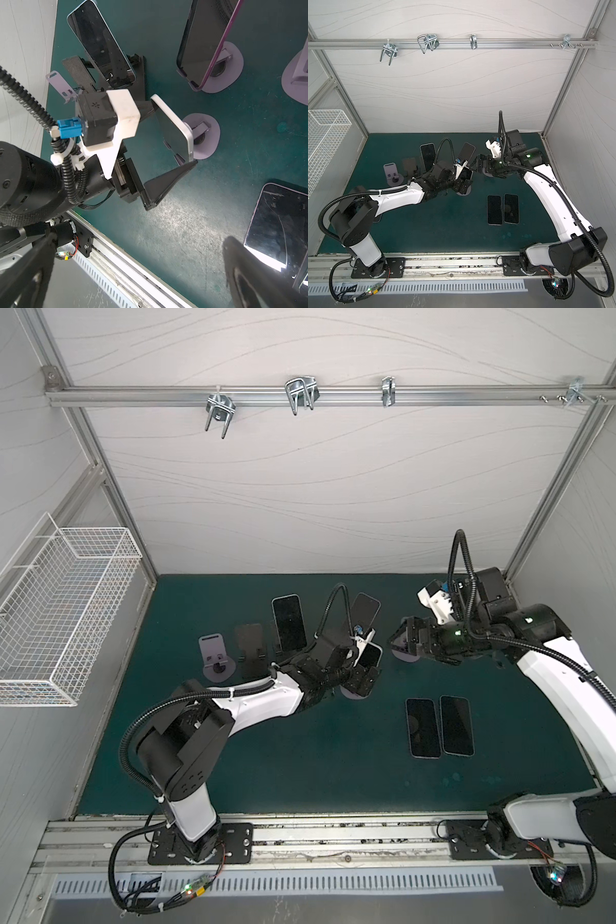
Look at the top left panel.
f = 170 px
What is the remaining forward travel for the fingers to reach the purple-rimmed phone at (283,226)? Reply in plain English.
114 millimetres or so.
The purple-rimmed phone at (283,226) is on the left or the right of the end effector? Reply in plain English.
Going by the photo, right.
